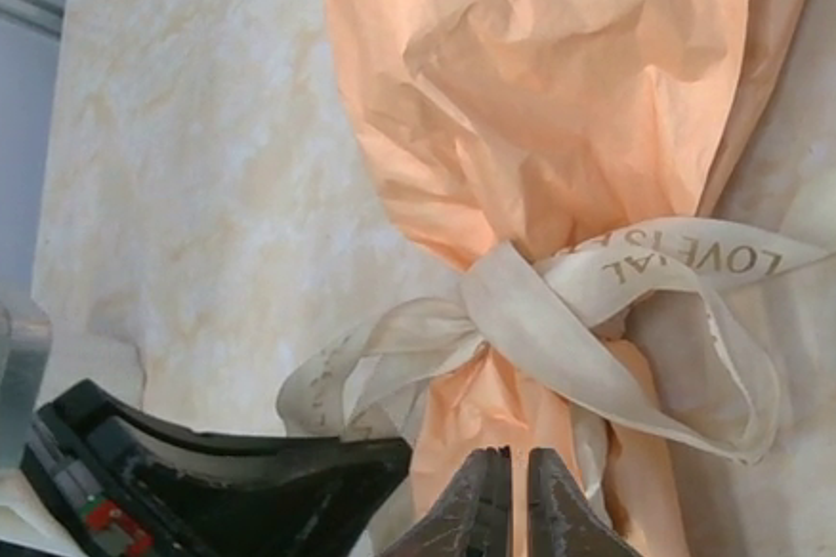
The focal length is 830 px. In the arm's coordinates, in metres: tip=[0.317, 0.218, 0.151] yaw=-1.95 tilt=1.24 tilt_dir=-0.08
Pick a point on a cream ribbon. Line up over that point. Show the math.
Cream ribbon: pixel (527, 309)
Spot straight below the gripper: (809, 511)
Error right in the image ≈ -0.054 m
Error up in the image ≈ 0.058 m
Image right, in the arm's axes = (cos(yaw), sin(yaw)) = (cos(-1.95), sin(-1.95)) = (-0.370, -0.929)
Image up, in the arm's axes = (-sin(yaw), cos(yaw)) = (0.929, -0.370)
Move = error right × image right + error up × image up = -0.054 × (-0.370, -0.929) + 0.058 × (0.929, -0.370) = (0.074, 0.029) m
Target = tip + move = (0.317, 0.218) + (0.074, 0.029) = (0.391, 0.247) m
Length of the move = √(0.074² + 0.029²) = 0.079 m
Lined up already (within 0.02 m)? 0.079 ≥ 0.02, so no
